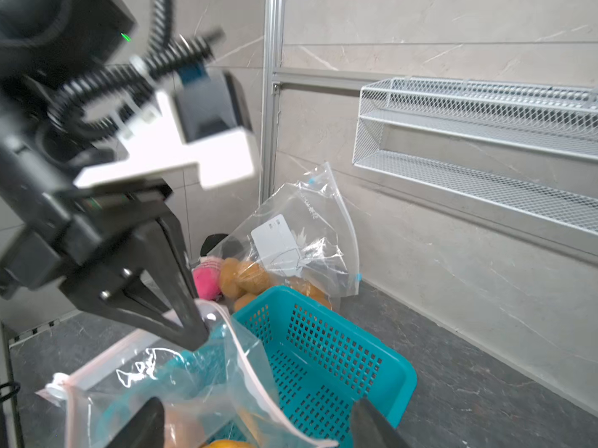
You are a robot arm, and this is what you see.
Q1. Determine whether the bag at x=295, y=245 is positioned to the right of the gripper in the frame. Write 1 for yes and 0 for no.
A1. 1

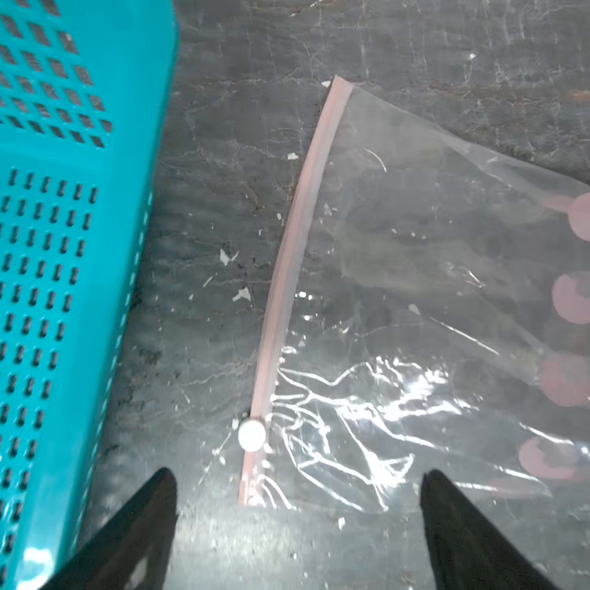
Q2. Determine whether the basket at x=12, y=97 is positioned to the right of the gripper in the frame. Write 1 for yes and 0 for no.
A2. 0

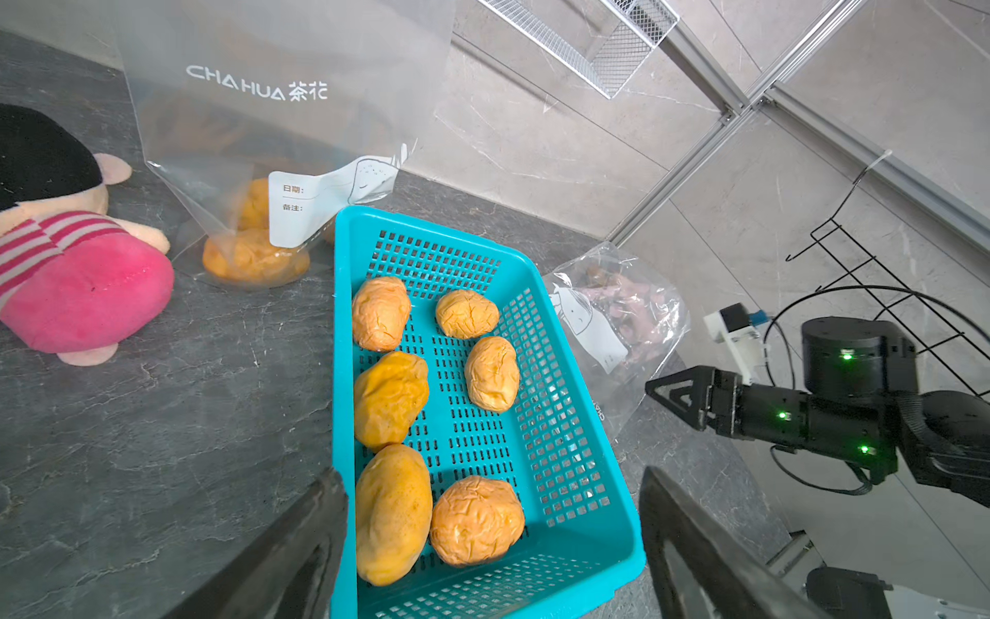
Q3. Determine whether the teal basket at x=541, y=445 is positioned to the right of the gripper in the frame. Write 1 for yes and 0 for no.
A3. 1

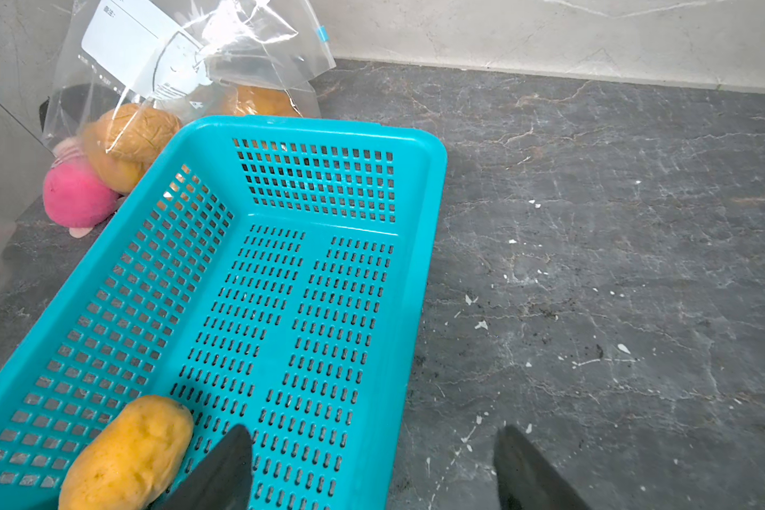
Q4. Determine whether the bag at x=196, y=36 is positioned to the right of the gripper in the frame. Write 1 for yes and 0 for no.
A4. 0

